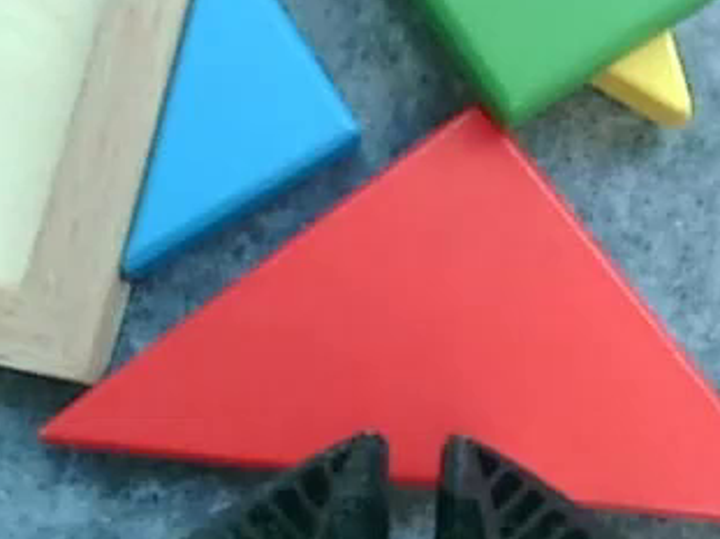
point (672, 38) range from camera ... 130 millimetres
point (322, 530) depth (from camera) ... 99 millimetres
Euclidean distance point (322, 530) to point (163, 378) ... 33 millimetres
